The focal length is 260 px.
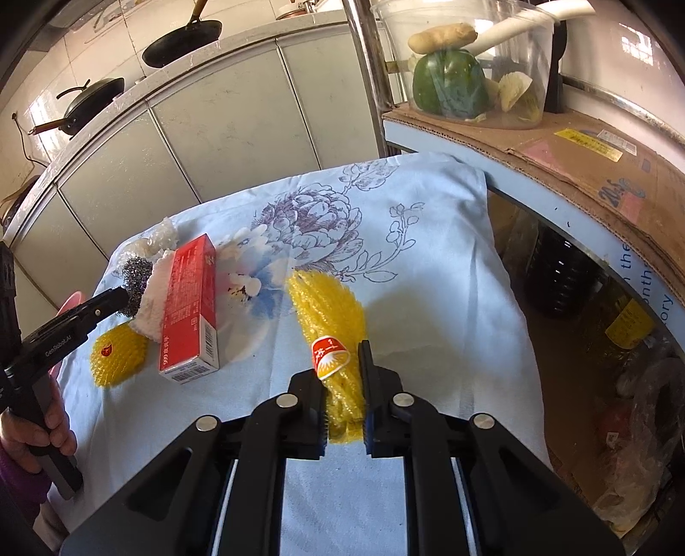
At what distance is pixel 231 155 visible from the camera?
65.8cm

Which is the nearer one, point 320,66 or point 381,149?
point 381,149

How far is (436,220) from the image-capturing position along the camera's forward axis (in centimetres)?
18.2

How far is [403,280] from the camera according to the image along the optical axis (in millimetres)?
166

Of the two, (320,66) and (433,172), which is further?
(320,66)

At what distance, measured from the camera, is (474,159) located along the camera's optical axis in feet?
0.719

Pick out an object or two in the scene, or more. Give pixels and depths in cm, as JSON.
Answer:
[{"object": "metal shelf rack", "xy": [369, 68], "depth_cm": 27.6}]

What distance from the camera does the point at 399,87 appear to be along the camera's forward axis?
296 mm

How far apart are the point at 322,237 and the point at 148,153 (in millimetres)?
691

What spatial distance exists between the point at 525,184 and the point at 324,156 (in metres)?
0.734

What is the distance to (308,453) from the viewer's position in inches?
2.54

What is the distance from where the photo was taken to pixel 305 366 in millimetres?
145

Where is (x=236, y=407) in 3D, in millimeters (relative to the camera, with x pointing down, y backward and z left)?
(75, -136, 64)

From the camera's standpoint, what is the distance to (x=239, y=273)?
0.214m

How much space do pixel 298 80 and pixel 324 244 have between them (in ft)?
2.257

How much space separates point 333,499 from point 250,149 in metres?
0.809

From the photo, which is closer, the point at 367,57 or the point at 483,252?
the point at 483,252

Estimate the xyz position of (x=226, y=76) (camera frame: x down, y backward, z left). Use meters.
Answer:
(-0.557, -0.497, 0.316)
